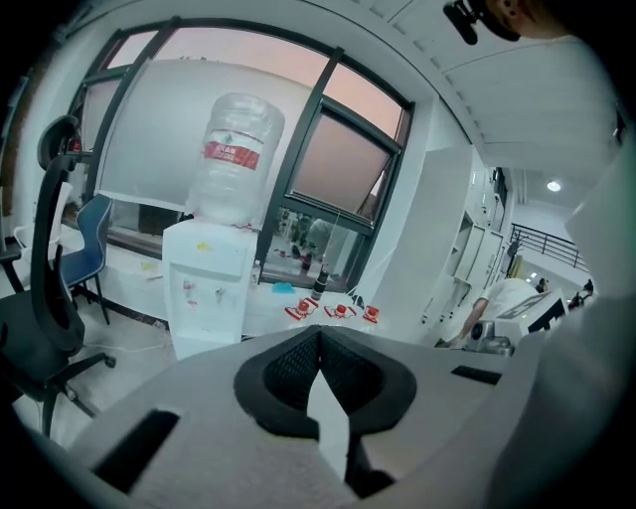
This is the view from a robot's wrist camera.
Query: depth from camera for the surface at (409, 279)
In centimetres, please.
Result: 93.0 cm
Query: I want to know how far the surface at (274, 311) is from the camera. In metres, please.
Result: 0.947 m
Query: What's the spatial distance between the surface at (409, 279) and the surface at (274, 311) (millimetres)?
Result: 949 mm
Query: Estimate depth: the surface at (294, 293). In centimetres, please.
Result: 116.6 cm
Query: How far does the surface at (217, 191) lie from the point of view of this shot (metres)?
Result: 0.401 m
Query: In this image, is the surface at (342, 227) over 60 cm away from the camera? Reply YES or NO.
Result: YES
